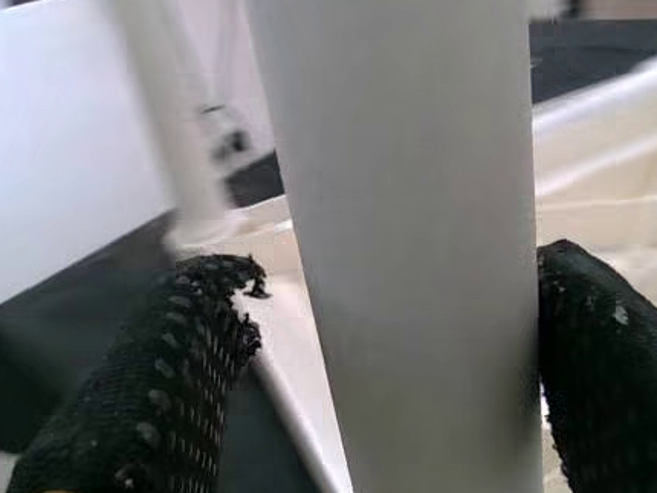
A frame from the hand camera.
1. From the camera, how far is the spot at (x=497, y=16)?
6.8cm.
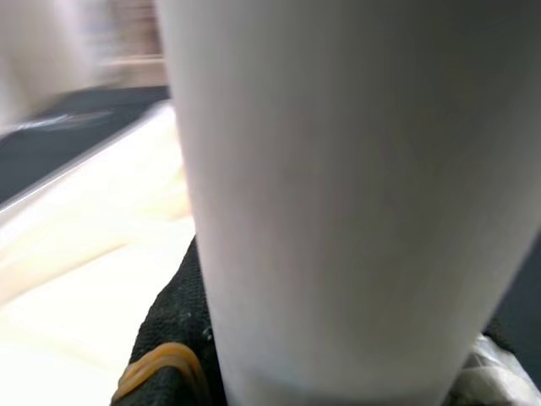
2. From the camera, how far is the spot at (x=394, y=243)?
4.9cm.
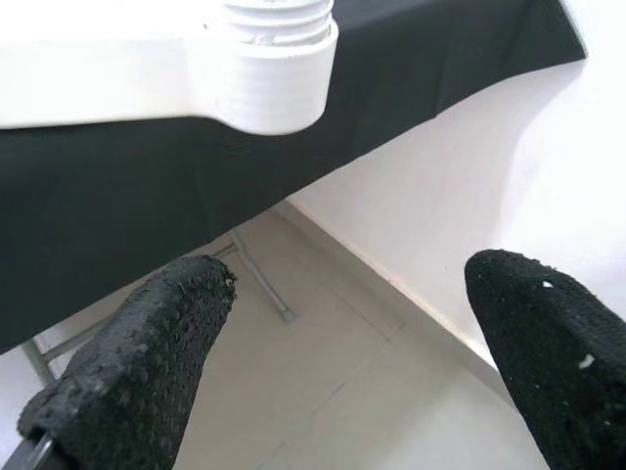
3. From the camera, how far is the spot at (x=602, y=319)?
6.5cm.
